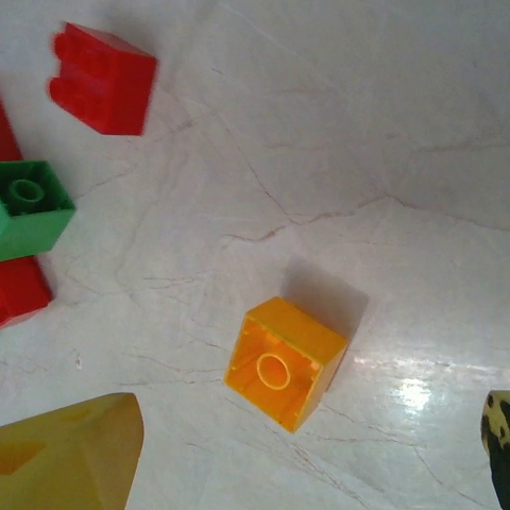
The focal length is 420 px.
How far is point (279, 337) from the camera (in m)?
0.132
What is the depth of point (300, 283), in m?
0.152
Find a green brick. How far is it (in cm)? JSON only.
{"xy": [22, 207], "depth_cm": 19.1}
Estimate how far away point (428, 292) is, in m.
0.129
